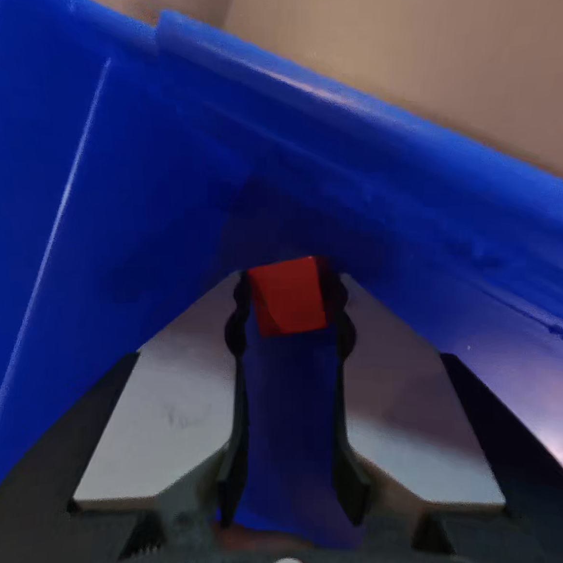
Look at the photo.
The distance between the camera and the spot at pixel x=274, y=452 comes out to 17.2 cm.
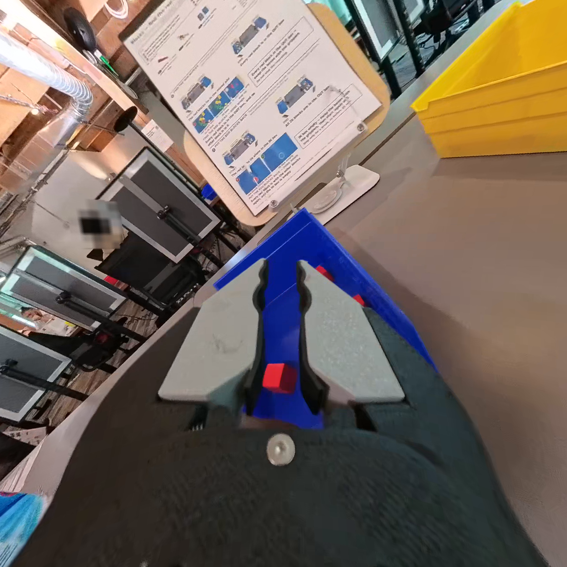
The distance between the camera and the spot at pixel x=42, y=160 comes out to 402.7 cm.
